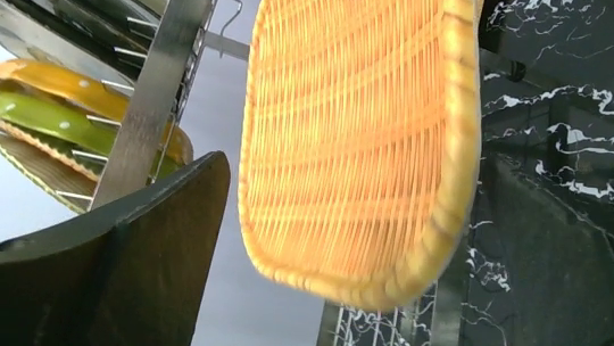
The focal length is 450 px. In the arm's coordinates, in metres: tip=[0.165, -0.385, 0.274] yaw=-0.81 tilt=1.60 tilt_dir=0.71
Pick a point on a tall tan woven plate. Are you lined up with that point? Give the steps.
Tall tan woven plate: at (359, 159)
Going straight down, the gripper lands at: (419, 185)
Offset right in the image ~ -0.036 m
Offset up in the image ~ 0.034 m
Image right, in the arm's axes = (cos(yaw), sin(yaw)) = (cos(-0.81), sin(-0.81)) = (0.689, -0.724)
Image up, in the arm's axes = (-sin(yaw), cos(yaw)) = (0.724, 0.689)
Move = offset right * image right + offset up * image up = -0.036 * (0.689, -0.724) + 0.034 * (0.724, 0.689) = (0.000, 0.049) m
Target = tip + move = (0.165, -0.385) + (0.000, 0.049) = (0.165, -0.336) m
Length of the move = sqrt(0.000**2 + 0.049**2) = 0.049 m
Lined up (within 0.02 m)? 0.049 >= 0.02, so no
